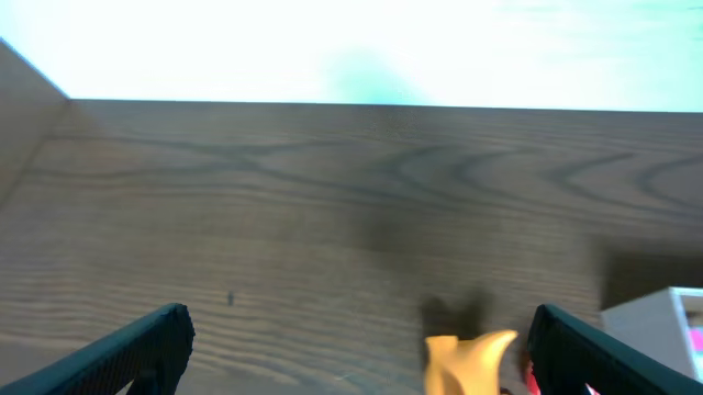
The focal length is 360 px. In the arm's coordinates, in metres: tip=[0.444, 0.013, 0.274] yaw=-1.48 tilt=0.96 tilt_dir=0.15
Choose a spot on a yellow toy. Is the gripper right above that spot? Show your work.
Yellow toy: at (465, 361)
Where the gripper would land: (377, 374)
Offset right in the image ~ 0.072 m
Offset up in the image ~ 0.007 m
Image right, in the arm's axes = (cos(yaw), sin(yaw)) = (cos(-1.48), sin(-1.48)) = (0.091, -0.996)
Image up, in the arm's axes = (-sin(yaw), cos(yaw)) = (0.996, 0.091)
Move = offset right * image right + offset up * image up = 0.072 * (0.091, -0.996) + 0.007 * (0.996, 0.091) = (0.014, -0.071) m
Goal = tip + move = (0.444, 0.013) + (0.014, -0.071) = (0.458, -0.058) m
Length of the move = sqrt(0.014**2 + (-0.071)**2) = 0.072 m
Lined up (within 0.02 m)? 0.072 >= 0.02, so no
